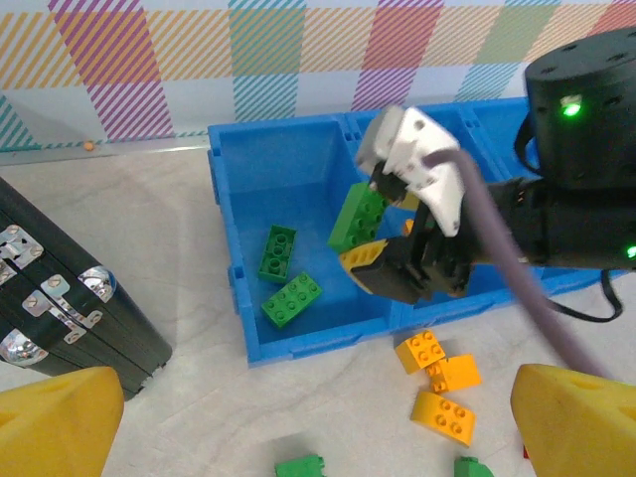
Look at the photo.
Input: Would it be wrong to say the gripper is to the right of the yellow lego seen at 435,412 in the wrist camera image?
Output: yes
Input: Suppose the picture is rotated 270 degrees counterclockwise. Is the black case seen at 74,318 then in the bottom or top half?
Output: top
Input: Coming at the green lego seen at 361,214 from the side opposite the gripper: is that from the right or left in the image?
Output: right
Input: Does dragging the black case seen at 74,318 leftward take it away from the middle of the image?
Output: yes
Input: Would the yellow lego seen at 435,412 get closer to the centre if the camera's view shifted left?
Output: no
